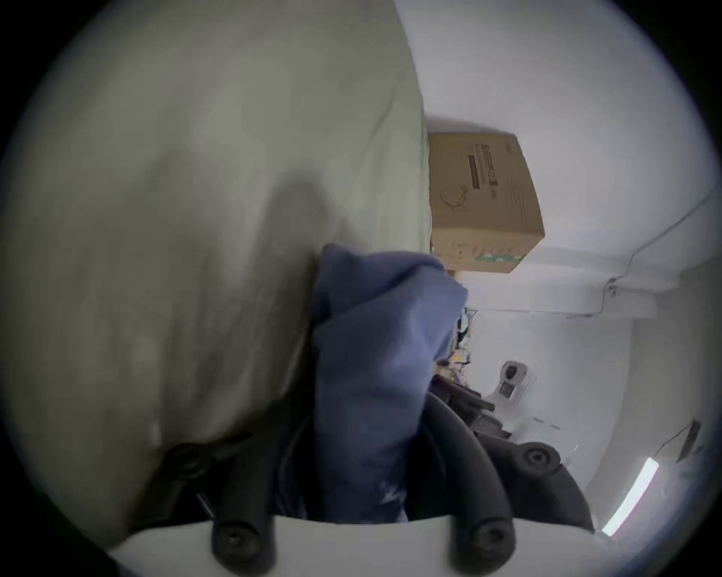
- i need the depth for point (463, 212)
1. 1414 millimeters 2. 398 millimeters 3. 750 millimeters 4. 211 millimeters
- 3.
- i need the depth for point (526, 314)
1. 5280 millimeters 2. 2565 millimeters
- 2.
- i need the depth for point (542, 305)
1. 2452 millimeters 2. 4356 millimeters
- 1.
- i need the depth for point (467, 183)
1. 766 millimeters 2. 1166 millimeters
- 1.
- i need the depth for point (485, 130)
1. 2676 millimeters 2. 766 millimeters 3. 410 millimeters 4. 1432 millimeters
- 2.
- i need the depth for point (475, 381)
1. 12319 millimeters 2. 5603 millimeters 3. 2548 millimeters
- 3.
